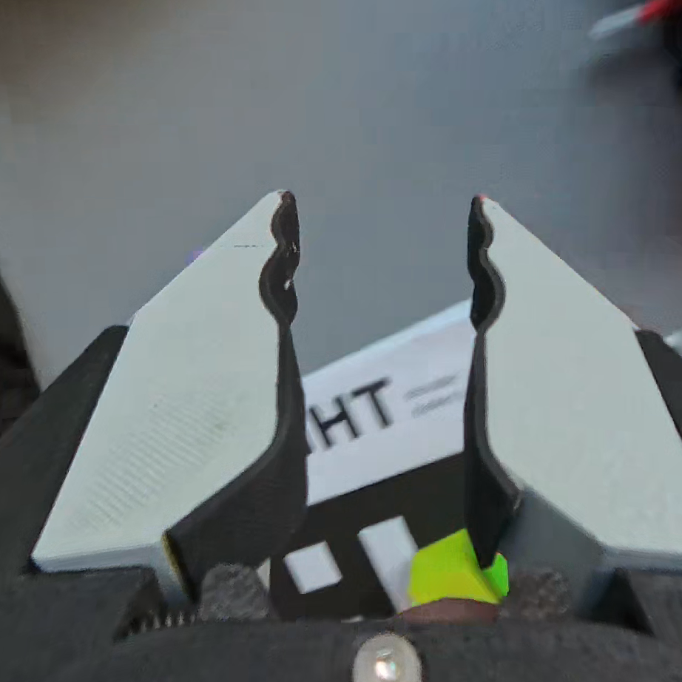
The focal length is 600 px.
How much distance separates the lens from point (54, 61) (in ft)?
0.801

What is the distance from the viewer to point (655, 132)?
200mm

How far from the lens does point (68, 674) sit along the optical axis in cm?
5.6

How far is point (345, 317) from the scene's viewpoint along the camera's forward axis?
24.7 cm

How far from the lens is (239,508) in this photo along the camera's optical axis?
7.2cm

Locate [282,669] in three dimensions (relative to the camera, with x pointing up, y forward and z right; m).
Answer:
(-0.027, 0.054, -0.004)

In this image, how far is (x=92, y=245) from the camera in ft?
0.865

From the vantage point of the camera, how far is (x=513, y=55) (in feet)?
0.667

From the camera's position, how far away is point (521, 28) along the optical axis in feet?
0.656

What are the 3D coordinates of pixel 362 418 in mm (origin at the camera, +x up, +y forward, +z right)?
(-30, 257, 10)

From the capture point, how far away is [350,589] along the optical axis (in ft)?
0.925
